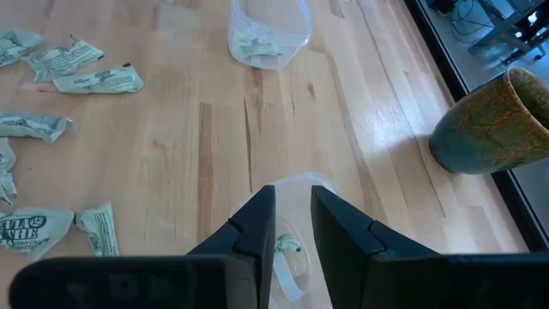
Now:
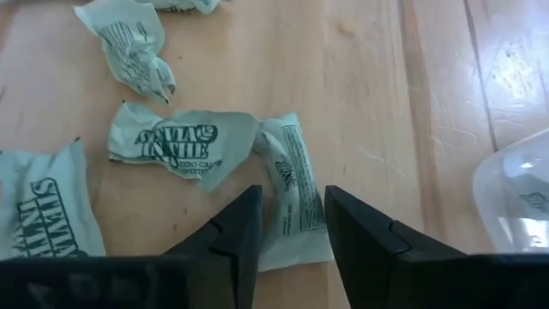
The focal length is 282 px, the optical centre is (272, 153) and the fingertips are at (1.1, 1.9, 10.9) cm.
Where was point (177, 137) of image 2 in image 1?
[15, 226]
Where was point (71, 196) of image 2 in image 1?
out of view
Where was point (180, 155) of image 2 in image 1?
[15, 238]
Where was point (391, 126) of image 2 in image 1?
[182, 204]
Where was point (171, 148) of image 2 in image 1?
[8, 233]
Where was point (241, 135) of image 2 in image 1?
[63, 221]
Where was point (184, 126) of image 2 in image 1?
[20, 218]
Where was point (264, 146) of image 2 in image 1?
[82, 227]
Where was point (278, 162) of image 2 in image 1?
[91, 237]
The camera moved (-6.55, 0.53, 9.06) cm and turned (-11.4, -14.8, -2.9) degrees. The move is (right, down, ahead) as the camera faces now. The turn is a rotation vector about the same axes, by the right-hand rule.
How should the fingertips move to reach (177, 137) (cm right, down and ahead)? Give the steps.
Match in image 1: (15, 226)
Lens distortion: too large to triangulate
Estimated depth ≈ 9.8 cm
Right of the camera = (x - centre x) * depth / focal length = (177 - 272) * 9.8 / 282 = -3.3 cm
Down from the camera = (y - centre y) * depth / focal length = (137 - 153) * 9.8 / 282 = -0.6 cm
Offset = (right, down, depth) - fingertips = (-3.3, -0.6, 9.8) - (1.1, 1.9, 10.9) = (-4.4, -2.5, -1.1) cm
Is that point where the fingertips would close? no
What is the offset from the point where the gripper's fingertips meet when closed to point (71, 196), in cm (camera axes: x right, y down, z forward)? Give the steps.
Match in image 1: out of view, so can't triangulate
Estimated depth ≈ 9.1 cm
Right of the camera = (x - centre x) * depth / focal length = (71 - 272) * 9.1 / 282 = -6.5 cm
Down from the camera = (y - centre y) * depth / focal length = (196 - 153) * 9.1 / 282 = 1.4 cm
Offset = (right, down, depth) - fingertips = (-6.5, 1.4, 9.1) - (1.1, 1.9, 10.9) = (-7.6, -0.5, -1.8) cm
Is that point where the fingertips would close? no
